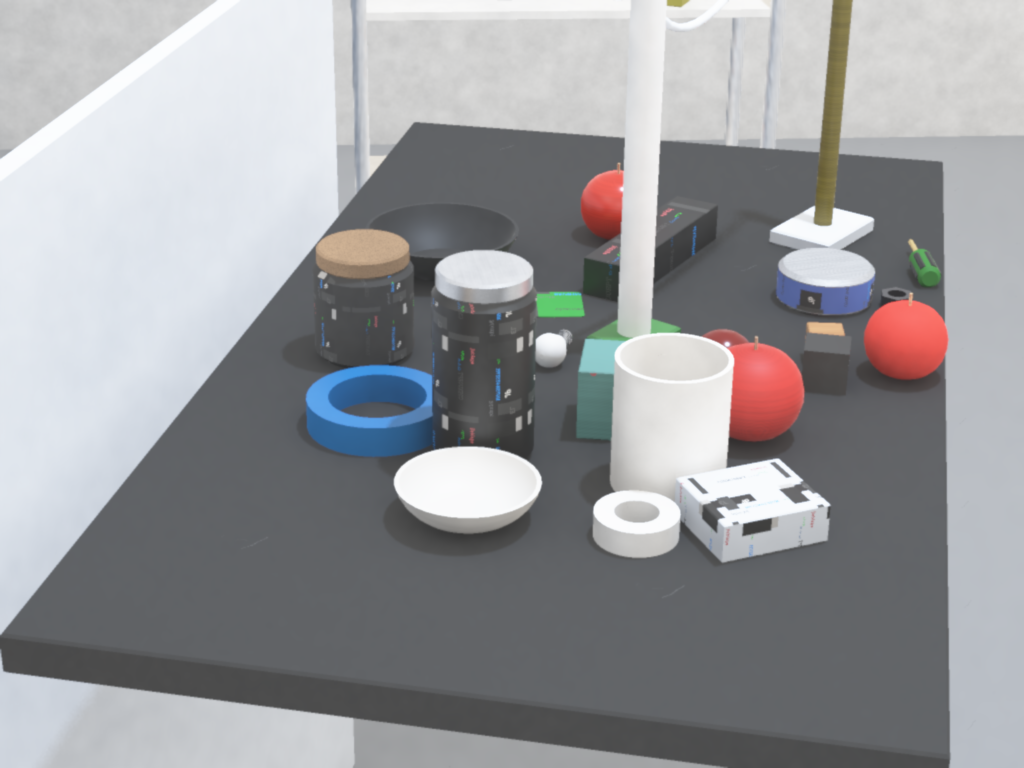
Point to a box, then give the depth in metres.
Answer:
(751, 510), 1.287 metres

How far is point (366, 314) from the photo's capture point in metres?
1.521

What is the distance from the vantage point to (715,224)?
1.813 meters

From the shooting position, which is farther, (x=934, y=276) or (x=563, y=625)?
(x=934, y=276)

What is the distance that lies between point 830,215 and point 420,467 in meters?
0.631

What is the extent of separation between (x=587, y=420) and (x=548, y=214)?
1.589ft

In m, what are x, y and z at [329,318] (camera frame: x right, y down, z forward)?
(-0.148, -0.053, 1.532)

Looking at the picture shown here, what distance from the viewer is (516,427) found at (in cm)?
138.1

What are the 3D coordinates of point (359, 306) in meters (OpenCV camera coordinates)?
(-0.123, -0.062, 1.518)

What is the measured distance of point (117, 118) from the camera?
1.542 metres

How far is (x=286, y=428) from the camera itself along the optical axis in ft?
4.767

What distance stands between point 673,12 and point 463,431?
141.5cm

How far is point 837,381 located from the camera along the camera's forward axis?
1.513 meters

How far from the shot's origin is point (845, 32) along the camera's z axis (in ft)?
5.688

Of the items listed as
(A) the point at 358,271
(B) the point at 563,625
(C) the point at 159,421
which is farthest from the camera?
(C) the point at 159,421

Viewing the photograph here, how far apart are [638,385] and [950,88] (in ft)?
12.787

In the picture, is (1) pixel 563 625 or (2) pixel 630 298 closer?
(1) pixel 563 625

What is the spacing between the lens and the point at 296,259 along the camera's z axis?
2.073m
